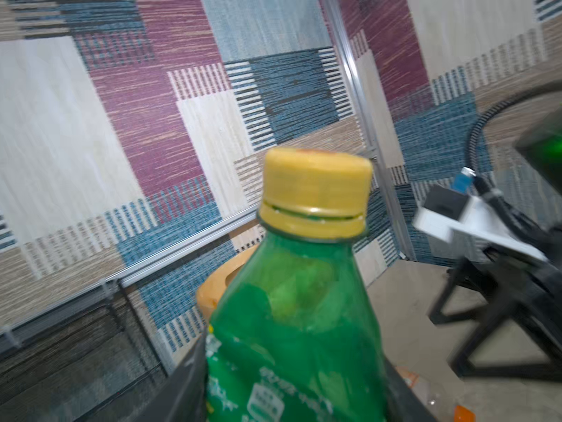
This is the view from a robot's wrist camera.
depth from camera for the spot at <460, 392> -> 40.7 centimeters
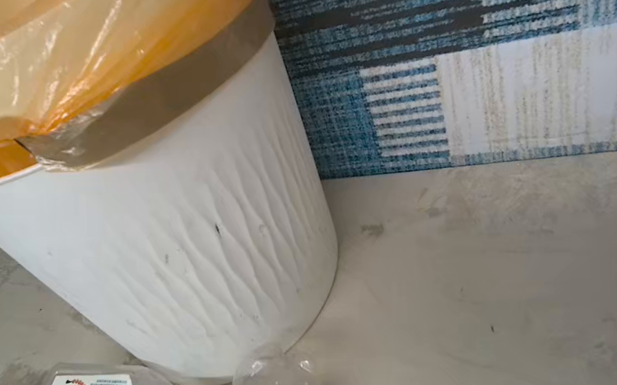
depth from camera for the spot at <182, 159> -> 24.5 centimeters
